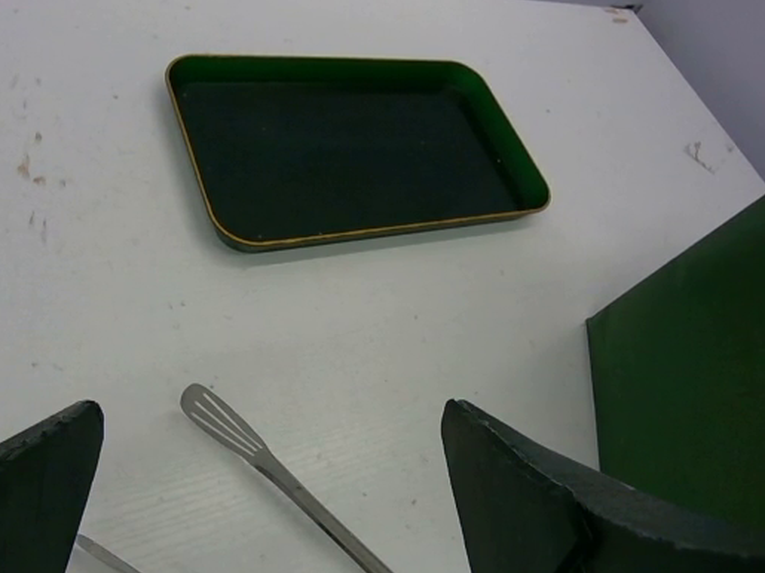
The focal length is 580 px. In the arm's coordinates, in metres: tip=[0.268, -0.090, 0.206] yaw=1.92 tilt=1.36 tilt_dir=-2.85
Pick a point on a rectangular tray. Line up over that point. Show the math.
Rectangular tray: pixel (317, 150)
Going straight down, the gripper lands at: (191, 527)
Error right in the picture ≈ 0.073 m
Error up in the picture ≈ 0.295 m
Picture right, in the arm's axes = (cos(yaw), sin(yaw)) = (cos(1.92), sin(1.92)) = (-0.342, 0.940)
Picture up, in the arm's axes = (-sin(yaw), cos(yaw)) = (-0.940, -0.342)
Move = error right × picture right + error up × picture up = 0.073 × (-0.342, 0.940) + 0.295 × (-0.940, -0.342) = (-0.302, -0.032) m
New position = tip + move = (0.268, -0.090) + (-0.302, -0.032) = (-0.034, -0.122) m
Distance to move = √((-0.302)² + (-0.032)²) = 0.304 m
Lined up already (within 0.02 m)? 0.304 ≥ 0.02, so no
